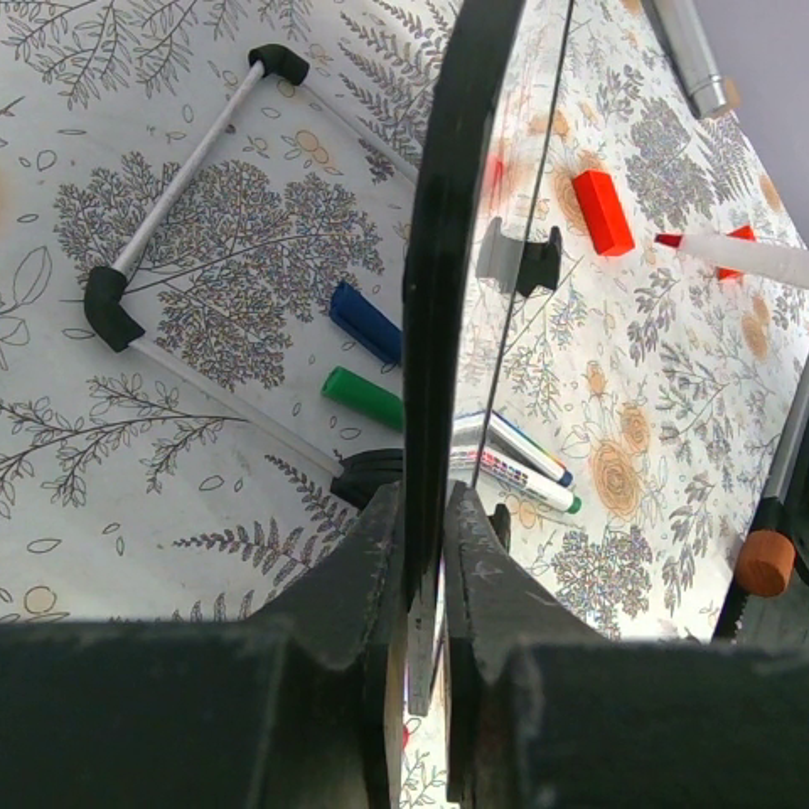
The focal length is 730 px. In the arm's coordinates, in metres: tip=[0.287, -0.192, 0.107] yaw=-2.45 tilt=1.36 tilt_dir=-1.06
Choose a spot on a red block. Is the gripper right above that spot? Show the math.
Red block: pixel (605, 219)
Going straight down, the gripper lands at: (213, 577)
Offset right in the picture ≈ 0.209 m
Offset up in the picture ≈ 0.237 m
Picture right, in the arm's axes = (cos(yaw), sin(yaw)) = (cos(-2.45), sin(-2.45)) = (-0.770, -0.638)
Picture up, in the arm's axes = (-sin(yaw), cos(yaw)) = (0.638, -0.770)
Move = offset right × picture right + offset up × picture up = 0.209 × (-0.770, -0.638) + 0.237 × (0.638, -0.770) = (-0.010, -0.316) m
Target = tip + move = (0.287, -0.192) + (-0.010, -0.316) = (0.277, -0.508) m
Length of the move = √((-0.010)² + (-0.316)²) = 0.316 m
Lined up (within 0.02 m)? 0.316 ≥ 0.02, so no
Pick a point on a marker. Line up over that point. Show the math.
Marker: pixel (804, 268)
Going straight down, the gripper lands at: (213, 577)
Offset right in the picture ≈ 0.087 m
Offset up in the picture ≈ 0.069 m
Picture right, in the arm's axes = (cos(yaw), sin(yaw)) = (cos(-2.45), sin(-2.45)) = (-0.770, -0.638)
Picture up, in the arm's axes = (-sin(yaw), cos(yaw)) = (0.638, -0.770)
Move = offset right × picture right + offset up × picture up = 0.087 × (-0.770, -0.638) + 0.069 × (0.638, -0.770) = (-0.023, -0.109) m
Target = tip + move = (0.287, -0.192) + (-0.023, -0.109) = (0.264, -0.301) m
Length of the move = √((-0.023)² + (-0.109)²) = 0.111 m
Already lined up (within 0.02 m)? 0.111 ≥ 0.02, so no
